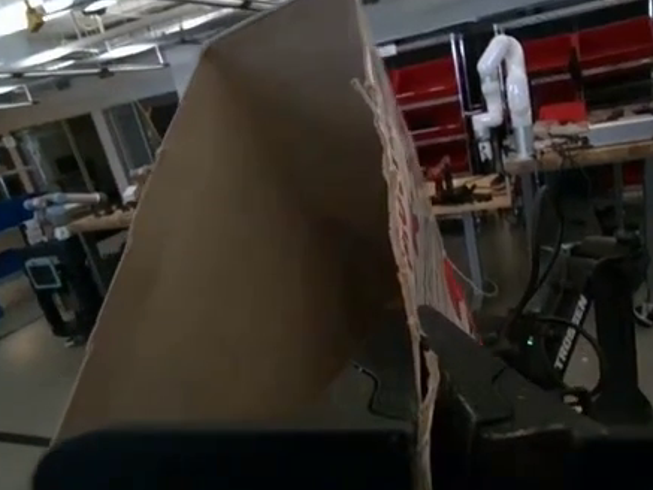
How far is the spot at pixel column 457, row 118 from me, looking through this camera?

Looks like 474.0 centimeters.

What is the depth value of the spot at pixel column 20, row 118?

Roughly 575.8 centimeters from the viewpoint.

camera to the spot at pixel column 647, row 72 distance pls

It's 412.4 centimeters away.

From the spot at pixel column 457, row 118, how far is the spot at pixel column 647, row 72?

Around 175.4 centimeters, point to point.

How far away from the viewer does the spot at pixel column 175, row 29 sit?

Maybe 539.8 centimeters.

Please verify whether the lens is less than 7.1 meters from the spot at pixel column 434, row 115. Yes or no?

Yes.

